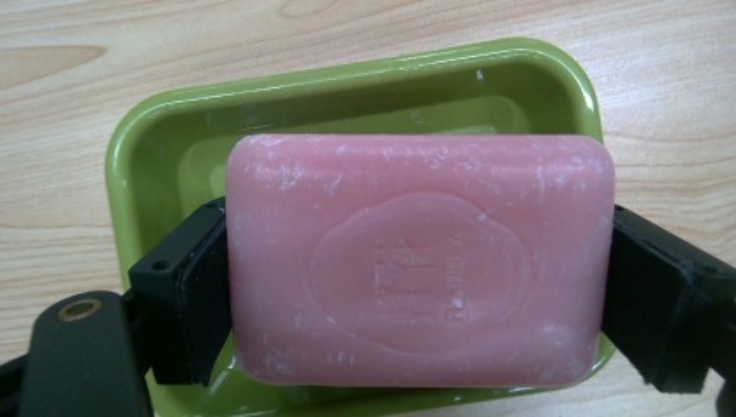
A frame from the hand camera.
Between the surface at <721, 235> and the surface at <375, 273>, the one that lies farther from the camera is the surface at <721, 235>.
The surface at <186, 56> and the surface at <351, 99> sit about 0.072m from each other.
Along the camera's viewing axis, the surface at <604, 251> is 0.075m out.
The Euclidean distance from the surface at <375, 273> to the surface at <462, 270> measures 0.017m.
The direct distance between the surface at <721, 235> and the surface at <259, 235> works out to 0.159m.
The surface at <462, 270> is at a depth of 0.073m.
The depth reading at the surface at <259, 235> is 0.074m.
